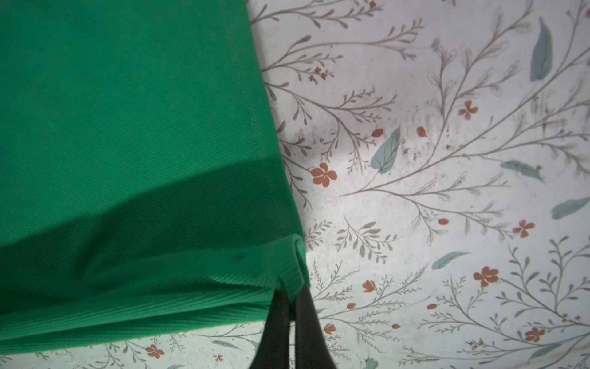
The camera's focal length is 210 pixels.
Prompt: what depth is the point at (323, 219) at
Tell me briefly.
Response: Roughly 17.2 cm.

Prompt: Estimate how far from the lens the point at (317, 100) is. Tell me briefly.
Response: 15.0 cm from the camera.

Prompt: Which has the lower depth value, the point at (367, 195) or the point at (319, 50)? Tell me briefly.
Response: Pretty sure it's the point at (319, 50).

Prompt: How far back is the point at (342, 305) relative to the point at (503, 115), as seen by the camera? Tell me briefly.
Response: Depth difference is 4.7 cm.

Prompt: Estimate the distance from the camera to the point at (384, 171). Tell me briefly.
Response: Approximately 16.0 cm.

Prompt: dist the point at (319, 50) to the point at (342, 305)? Tell me briefly.
Response: They're about 20.2 cm apart.

Prompt: Roughly how far is the point at (323, 219) from the point at (503, 115) in the actual scene? Tell me briefly.
Response: 14.6 cm

